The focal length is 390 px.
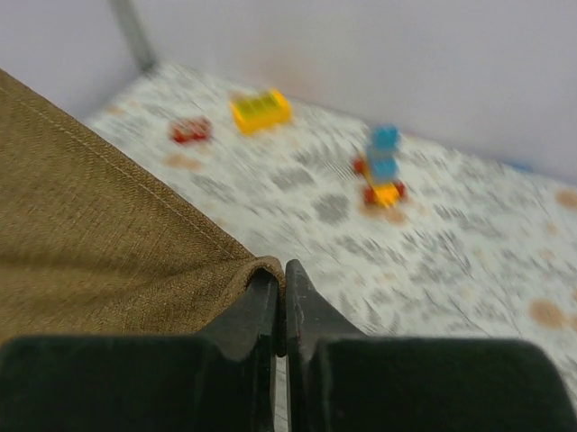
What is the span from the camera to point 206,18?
73.8 centimetres

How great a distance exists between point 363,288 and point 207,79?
0.582m

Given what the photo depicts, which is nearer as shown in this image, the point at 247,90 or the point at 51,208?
the point at 51,208

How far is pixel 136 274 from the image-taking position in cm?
17.8

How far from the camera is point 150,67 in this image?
3.024 ft

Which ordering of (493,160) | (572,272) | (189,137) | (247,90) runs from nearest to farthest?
(572,272) → (493,160) → (189,137) → (247,90)

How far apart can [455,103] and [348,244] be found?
0.278m

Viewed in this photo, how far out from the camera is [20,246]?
0.596 feet

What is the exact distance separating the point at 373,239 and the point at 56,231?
449 mm

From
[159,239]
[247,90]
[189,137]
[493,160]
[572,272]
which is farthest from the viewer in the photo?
[247,90]

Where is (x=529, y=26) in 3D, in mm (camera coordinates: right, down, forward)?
(295, -232, 477)

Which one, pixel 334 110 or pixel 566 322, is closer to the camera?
pixel 566 322

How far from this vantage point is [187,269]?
0.572 ft

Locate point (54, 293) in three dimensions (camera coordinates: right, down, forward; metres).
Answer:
(-0.113, 0.038, 0.185)

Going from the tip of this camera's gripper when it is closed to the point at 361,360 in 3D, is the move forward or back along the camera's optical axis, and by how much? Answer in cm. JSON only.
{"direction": "back", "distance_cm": 11.7}

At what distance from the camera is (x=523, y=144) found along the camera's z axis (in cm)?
59.3

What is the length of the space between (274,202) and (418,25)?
1.073 ft

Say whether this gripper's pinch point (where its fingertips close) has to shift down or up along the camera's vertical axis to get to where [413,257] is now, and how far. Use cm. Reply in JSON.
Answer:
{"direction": "down", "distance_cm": 3.8}

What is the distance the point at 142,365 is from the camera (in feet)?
0.105

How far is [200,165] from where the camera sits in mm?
686

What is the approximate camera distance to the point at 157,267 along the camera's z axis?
176 mm

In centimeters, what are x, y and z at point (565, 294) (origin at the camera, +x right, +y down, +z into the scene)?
(34.9, 10.0, 48.9)

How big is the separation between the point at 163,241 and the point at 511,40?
52.7 centimetres

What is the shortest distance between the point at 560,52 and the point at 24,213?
584 mm

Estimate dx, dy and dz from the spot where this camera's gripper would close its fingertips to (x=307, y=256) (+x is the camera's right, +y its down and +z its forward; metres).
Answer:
(0.030, 0.038, 0.405)

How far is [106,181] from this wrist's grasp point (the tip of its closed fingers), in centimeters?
9.5
